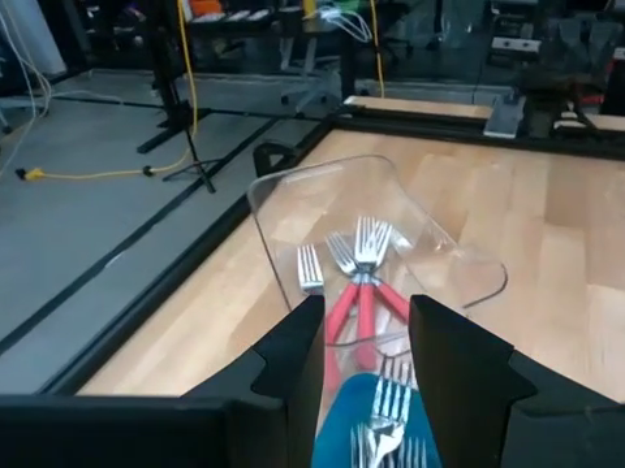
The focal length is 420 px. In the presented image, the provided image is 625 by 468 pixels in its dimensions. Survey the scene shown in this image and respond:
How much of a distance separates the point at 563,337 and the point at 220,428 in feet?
1.44

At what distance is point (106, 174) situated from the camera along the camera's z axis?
8.835 feet

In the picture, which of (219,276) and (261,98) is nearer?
(219,276)

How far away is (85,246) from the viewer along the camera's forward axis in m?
2.10

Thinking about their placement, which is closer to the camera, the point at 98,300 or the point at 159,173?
the point at 98,300

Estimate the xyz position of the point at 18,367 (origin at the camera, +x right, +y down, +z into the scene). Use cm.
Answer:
(-105.0, 47.8, 152.6)

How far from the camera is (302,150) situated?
72.6 cm

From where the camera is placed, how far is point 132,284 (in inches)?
71.93

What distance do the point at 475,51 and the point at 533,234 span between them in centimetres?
326.1

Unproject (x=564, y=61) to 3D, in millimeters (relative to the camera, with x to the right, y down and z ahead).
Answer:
(263, -180, 429)

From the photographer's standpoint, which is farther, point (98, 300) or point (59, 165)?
point (59, 165)

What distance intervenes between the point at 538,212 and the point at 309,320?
55.1cm

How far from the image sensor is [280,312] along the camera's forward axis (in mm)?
454

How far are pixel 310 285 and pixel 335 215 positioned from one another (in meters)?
0.14

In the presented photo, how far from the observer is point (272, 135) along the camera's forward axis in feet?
9.53

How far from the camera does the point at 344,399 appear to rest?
301mm

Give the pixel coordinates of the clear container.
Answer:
(336, 195)

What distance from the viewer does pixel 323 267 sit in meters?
0.50
